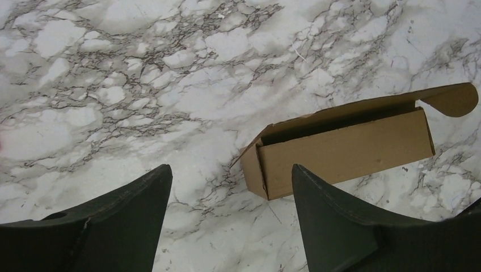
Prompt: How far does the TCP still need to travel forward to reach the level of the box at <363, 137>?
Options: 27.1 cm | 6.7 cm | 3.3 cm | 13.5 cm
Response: 6.7 cm

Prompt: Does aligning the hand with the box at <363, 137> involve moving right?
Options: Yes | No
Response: Yes

